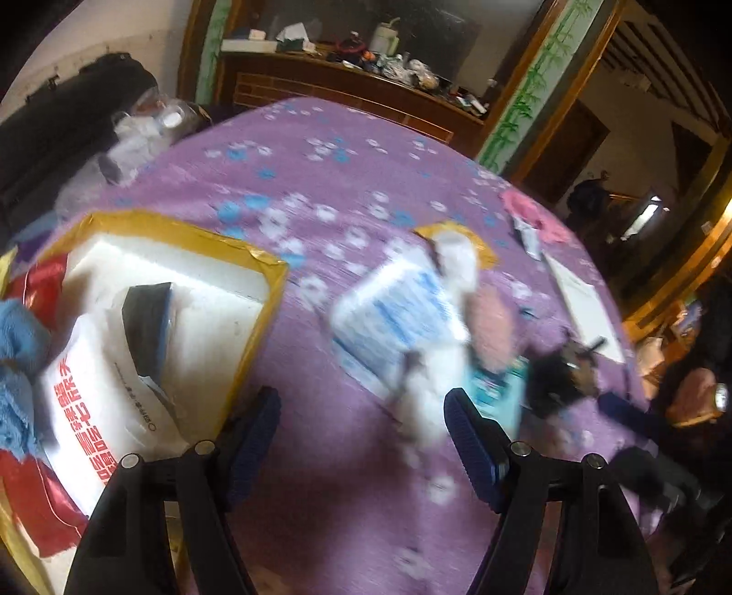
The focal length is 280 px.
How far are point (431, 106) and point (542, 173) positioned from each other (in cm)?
367.8

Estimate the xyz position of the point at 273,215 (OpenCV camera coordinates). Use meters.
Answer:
(-0.071, -0.080, 0.209)

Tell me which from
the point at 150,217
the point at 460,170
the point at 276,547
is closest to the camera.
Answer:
the point at 276,547

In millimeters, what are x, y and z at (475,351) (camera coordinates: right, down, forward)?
(73, 23, 168)

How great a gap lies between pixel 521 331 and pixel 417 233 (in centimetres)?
15.3

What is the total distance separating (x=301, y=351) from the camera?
0.173m

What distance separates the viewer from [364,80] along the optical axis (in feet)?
2.668

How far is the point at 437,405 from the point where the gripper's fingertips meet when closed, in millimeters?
50

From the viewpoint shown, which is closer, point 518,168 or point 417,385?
point 417,385

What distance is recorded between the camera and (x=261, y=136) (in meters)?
0.322

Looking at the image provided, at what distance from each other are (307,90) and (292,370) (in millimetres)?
1192

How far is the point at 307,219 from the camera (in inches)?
8.66

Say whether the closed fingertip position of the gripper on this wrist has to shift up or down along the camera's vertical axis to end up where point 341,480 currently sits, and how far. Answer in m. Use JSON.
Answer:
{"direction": "down", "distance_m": 0.055}

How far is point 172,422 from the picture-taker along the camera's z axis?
0.116 meters

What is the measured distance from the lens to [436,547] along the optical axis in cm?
12.0

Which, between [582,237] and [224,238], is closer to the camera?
[224,238]

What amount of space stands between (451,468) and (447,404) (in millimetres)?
78

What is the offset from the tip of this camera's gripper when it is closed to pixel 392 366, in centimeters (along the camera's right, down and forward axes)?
(1.8, -0.5, 2.8)

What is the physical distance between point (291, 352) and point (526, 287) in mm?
277

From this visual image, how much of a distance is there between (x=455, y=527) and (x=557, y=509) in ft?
0.385

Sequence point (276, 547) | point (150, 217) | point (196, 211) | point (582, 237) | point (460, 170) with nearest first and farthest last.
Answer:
point (276, 547) < point (150, 217) < point (196, 211) < point (460, 170) < point (582, 237)

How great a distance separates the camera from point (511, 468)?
2.53 inches

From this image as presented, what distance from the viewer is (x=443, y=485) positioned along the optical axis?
145 mm

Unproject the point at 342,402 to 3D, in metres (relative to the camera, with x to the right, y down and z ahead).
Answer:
(-0.011, 0.052, 0.162)

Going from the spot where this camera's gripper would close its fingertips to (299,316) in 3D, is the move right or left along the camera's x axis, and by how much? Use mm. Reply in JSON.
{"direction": "left", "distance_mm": 42}

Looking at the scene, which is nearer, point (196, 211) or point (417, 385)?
point (417, 385)

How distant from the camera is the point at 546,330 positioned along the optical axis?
278 millimetres
